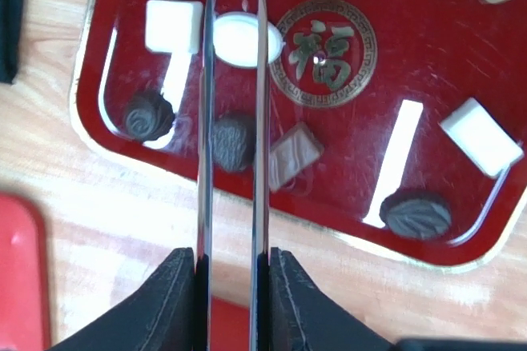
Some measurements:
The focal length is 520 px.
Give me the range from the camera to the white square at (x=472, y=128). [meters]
The white square at (x=472, y=128) sits about 0.251 m away.
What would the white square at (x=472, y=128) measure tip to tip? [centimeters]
Somewhere around 3.8 cm.
